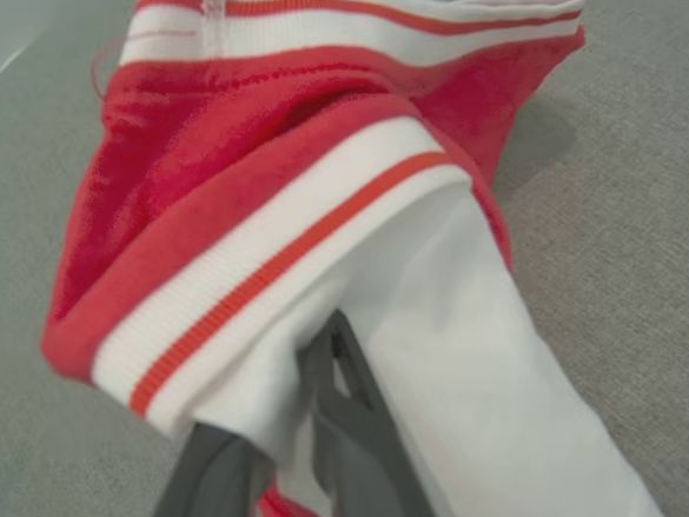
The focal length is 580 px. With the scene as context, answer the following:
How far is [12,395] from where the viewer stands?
28.7 centimetres

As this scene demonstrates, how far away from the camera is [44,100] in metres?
0.399

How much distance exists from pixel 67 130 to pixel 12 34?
0.585 metres

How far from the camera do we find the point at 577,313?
0.713 ft

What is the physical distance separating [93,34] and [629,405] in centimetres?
42.1

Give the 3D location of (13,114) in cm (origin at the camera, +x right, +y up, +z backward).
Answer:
(-24.6, 10.8, -40.7)

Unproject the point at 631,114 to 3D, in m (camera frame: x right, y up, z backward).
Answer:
(0.117, 0.059, -0.254)

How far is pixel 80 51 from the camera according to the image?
416 millimetres

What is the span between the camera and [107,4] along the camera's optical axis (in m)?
0.441

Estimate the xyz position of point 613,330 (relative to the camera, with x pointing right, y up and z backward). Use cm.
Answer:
(9.2, -2.5, -21.1)

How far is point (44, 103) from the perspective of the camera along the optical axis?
398 mm

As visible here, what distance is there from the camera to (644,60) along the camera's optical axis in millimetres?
267

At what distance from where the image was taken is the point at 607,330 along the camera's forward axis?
0.212 m

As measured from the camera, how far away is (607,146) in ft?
0.815
